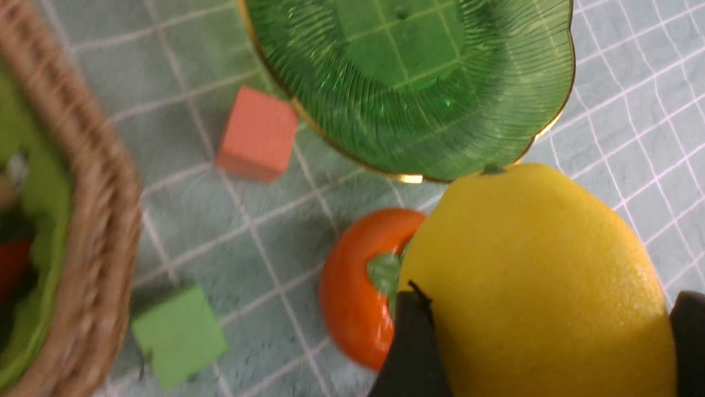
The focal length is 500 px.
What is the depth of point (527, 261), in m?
0.102
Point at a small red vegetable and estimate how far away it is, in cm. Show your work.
Position in the image: (353, 304)
Edges: (344, 353), (383, 210)
Size in the image = √((383 - 344)² + (353 - 210)²) = 148 px
Actual size ≈ 8.1 cm
Distance = focal length · actual size / size in the image = 500 · 8.1 / 148 = 27.4 cm
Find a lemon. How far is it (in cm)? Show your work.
Position in the image: (527, 262)
Edges: (400, 280), (657, 280)
Size in the image = 657 - 400 = 257 px
Actual size ≈ 5.5 cm
Distance = focal length · actual size / size in the image = 500 · 5.5 / 257 = 10.7 cm
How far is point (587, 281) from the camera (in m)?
0.099
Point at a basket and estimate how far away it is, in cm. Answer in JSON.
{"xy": [67, 373], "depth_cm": 14.8}
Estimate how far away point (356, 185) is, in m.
0.329
